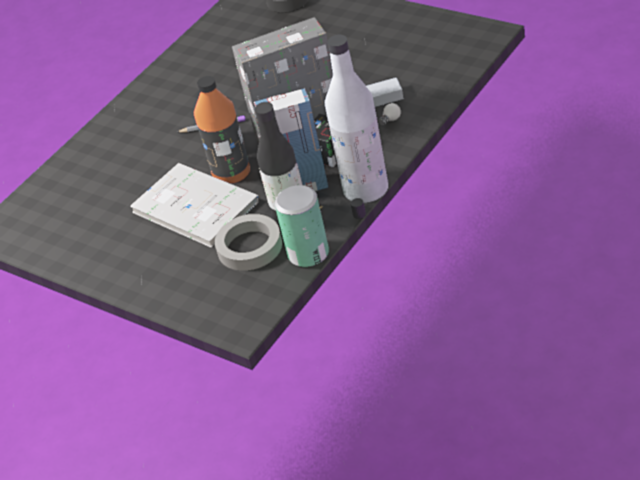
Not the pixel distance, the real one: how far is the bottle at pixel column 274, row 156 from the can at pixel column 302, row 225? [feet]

0.4

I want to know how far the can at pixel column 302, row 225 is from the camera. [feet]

6.7

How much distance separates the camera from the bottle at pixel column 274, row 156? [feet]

6.8

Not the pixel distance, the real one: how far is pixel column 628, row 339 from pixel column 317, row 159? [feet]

3.5

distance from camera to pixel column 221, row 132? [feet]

7.3

